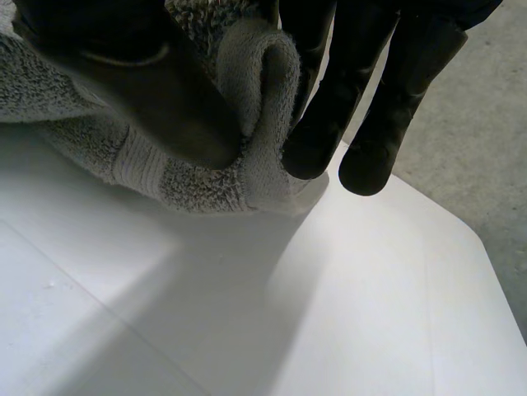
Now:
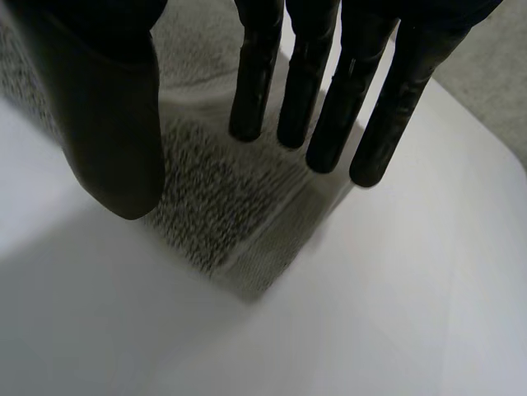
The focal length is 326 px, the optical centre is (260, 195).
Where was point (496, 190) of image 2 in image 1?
[459, 272]
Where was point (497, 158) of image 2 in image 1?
[452, 234]
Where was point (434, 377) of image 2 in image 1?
out of view
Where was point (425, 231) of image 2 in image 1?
[395, 352]
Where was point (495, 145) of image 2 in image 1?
[447, 220]
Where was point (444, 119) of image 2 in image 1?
[395, 205]
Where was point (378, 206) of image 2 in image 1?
[341, 336]
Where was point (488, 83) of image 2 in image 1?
[427, 164]
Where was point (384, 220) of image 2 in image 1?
[349, 353]
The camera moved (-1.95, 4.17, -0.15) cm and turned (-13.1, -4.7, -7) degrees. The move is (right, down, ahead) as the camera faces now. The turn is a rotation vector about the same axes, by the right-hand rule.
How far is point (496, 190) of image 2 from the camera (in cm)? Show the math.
In image 1: (459, 272)
Lens distortion: small
Without the rotation = (459, 272) rotated by (13.1, 4.7, 7) degrees = (483, 224)
Disparity in y = 224 - 190 = 34 px
Pixels from centre = 224 - 195 = 29 px
Depth = (focal length · move down - pixels from centre · move ahead) / disparity = (326 · 4.17 - 29 · (-0.15)) / 34 = (1359.42 - (-4.35)) / 34 = 1363.77 / 34 = 40.1 cm
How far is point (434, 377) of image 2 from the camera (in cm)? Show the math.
In image 1: out of view, so can't triangulate
Depth by eye ≈ 16.6 cm
